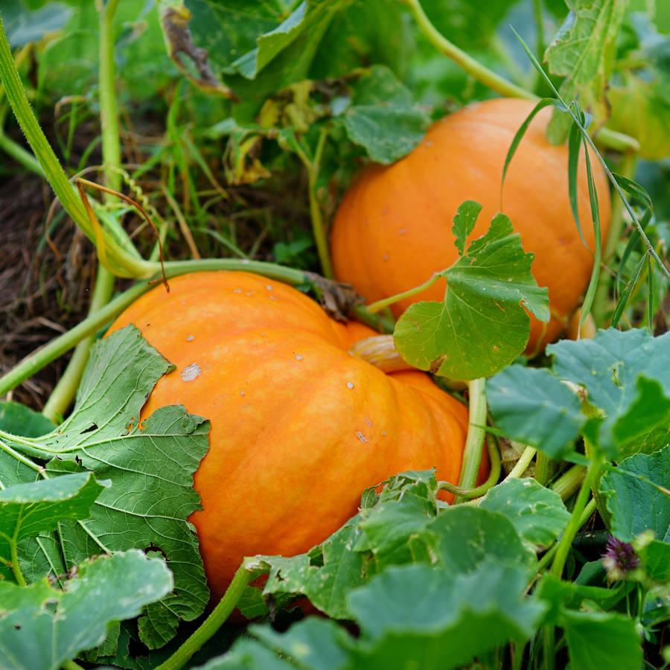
<question>What is the depth value of the pumpkin plant foliage located at 476,305?
A: 201.4 centimeters
B: 96.2 centimeters</question>
<answer>B</answer>
<question>whats closer to the camera the purple thistle flower or the pumpkin stem located at 380,353
A: the purple thistle flower
B: the pumpkin stem</question>
<answer>A</answer>
<question>how far away is pixel 429,442 from the camera in this shot
A: 343.1 centimeters
B: 100.2 centimeters
C: 634.8 centimeters
D: 185.4 centimeters</question>
<answer>B</answer>
<question>Give me the difference in range between pixel 214,213 and pixel 336,480, the first being farther.
A: 46.4 centimeters
B: 71.2 centimeters
C: 30.3 centimeters
D: 19.7 centimeters</question>
<answer>A</answer>
<question>How far into the scene is pixel 272,508, counting from the camera?
A: 27.8 centimeters
B: 51.0 centimeters
C: 93.6 centimeters
D: 15.2 centimeters</question>
<answer>C</answer>
